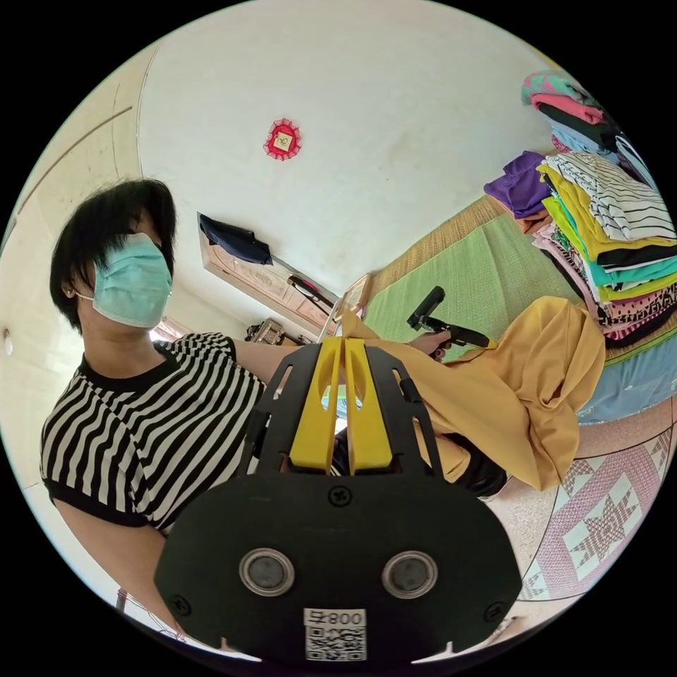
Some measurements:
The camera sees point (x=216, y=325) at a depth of 3.49 metres.
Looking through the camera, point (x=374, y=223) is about 1.39 metres away.
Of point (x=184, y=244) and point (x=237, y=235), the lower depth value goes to point (x=237, y=235).
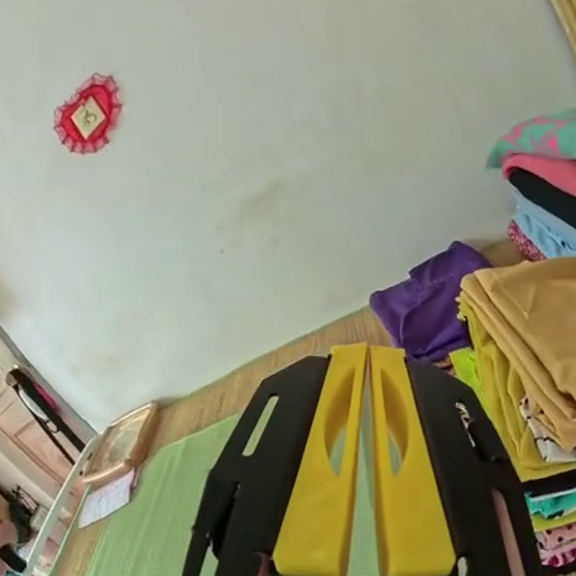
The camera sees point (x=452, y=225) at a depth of 1.19 metres.
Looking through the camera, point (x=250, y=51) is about 1.07 metres away.
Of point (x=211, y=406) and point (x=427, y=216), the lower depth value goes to point (x=427, y=216).
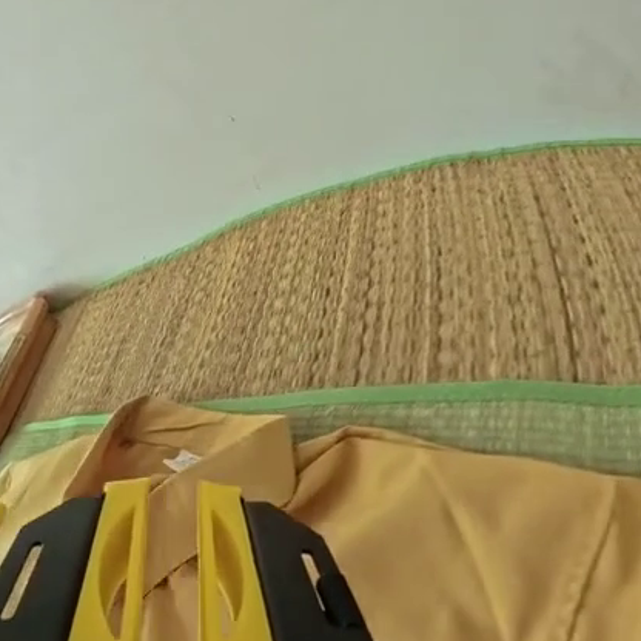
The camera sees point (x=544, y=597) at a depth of 0.20 metres.
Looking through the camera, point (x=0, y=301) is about 0.90 metres away.
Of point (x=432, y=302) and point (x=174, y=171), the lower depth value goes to point (x=432, y=302).
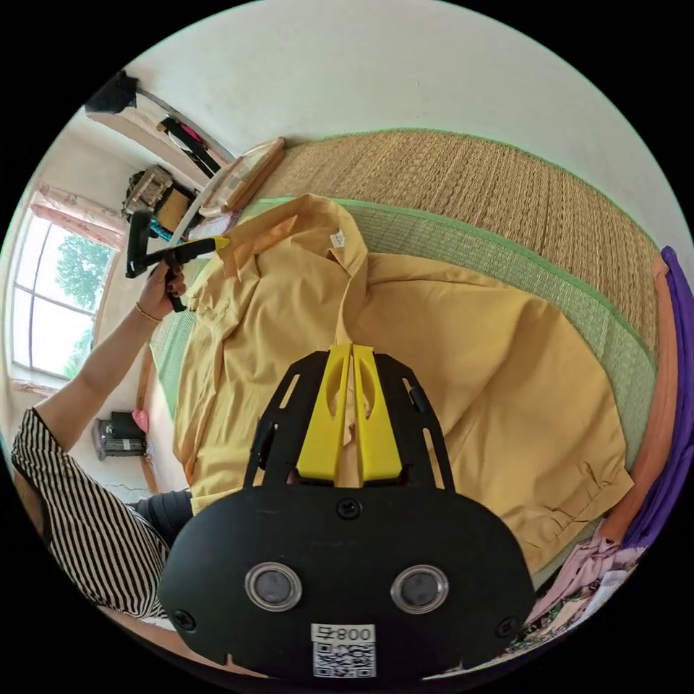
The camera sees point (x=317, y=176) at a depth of 0.43 metres.
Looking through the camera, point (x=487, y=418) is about 0.20 metres away.
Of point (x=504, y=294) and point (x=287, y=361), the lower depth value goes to point (x=504, y=294).
